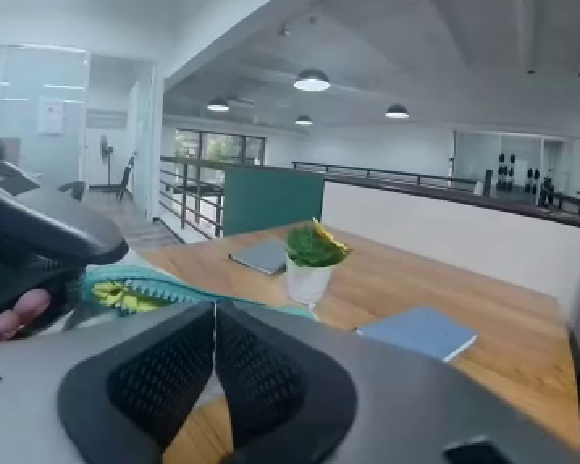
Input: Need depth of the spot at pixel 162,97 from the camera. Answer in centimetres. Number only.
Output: 265.8
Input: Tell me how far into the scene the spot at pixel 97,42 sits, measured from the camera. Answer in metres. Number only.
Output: 1.758
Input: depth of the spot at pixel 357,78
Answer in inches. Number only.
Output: 186.8
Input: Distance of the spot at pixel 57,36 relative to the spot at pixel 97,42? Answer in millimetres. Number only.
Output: 530
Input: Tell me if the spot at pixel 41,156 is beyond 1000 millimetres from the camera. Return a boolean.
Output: true
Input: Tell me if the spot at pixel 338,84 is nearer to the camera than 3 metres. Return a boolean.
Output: false
